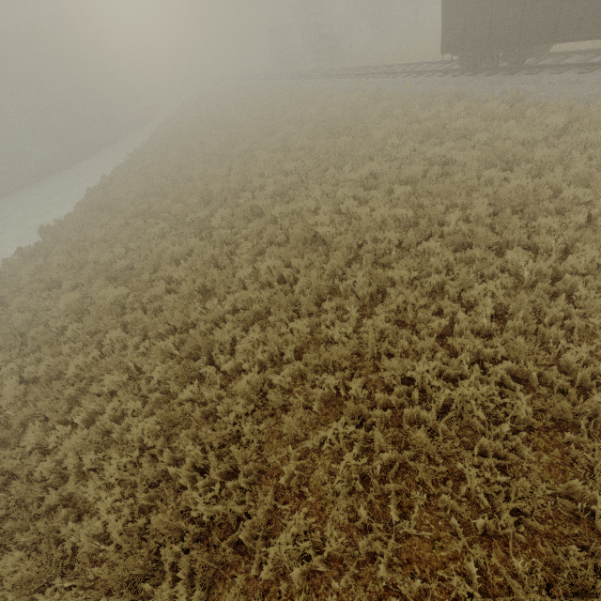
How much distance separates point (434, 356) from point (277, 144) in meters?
15.8

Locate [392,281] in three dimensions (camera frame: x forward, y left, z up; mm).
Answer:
(6715, -2046, 430)

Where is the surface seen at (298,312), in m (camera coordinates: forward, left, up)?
(7.34, 0.06, -0.29)

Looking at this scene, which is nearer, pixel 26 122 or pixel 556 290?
pixel 556 290

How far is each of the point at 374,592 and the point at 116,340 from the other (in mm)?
7946

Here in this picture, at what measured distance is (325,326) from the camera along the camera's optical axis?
6691mm

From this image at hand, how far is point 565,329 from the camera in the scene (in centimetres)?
516

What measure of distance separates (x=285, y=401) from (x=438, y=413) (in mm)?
2634

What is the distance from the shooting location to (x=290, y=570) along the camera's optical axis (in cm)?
393

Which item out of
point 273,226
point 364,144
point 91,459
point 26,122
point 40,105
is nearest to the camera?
point 91,459

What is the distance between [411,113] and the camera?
1334cm

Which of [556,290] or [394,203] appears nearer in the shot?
[556,290]

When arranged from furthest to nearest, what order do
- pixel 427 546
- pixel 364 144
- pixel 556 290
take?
pixel 364 144 > pixel 556 290 > pixel 427 546

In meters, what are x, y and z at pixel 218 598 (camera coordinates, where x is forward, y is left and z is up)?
(3.93, 1.08, -3.90)

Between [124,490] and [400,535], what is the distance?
427 cm

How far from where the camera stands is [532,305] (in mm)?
5660

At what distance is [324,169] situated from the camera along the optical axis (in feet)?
42.0

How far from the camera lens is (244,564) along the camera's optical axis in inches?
162

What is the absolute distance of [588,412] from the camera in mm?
3939

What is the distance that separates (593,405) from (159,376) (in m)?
7.40

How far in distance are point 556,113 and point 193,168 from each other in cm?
1748

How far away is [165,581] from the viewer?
4.23m

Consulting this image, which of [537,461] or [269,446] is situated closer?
[537,461]
